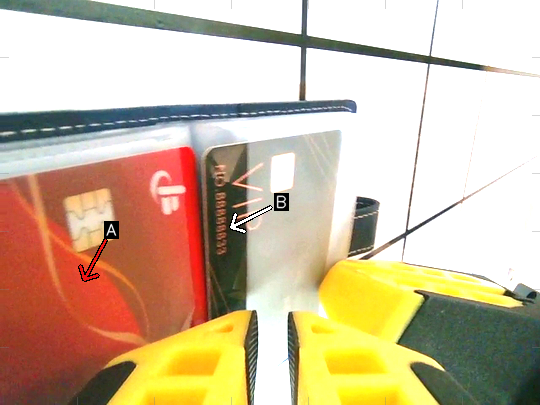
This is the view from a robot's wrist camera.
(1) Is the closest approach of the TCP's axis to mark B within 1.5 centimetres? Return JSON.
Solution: {"answer": false}
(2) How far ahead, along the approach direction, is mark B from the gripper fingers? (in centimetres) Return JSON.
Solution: {"answer_cm": 0.8}
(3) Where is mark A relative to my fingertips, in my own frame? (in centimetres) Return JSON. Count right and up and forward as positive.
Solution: {"right_cm": -3.8, "up_cm": 3.0, "forward_cm": -1.7}
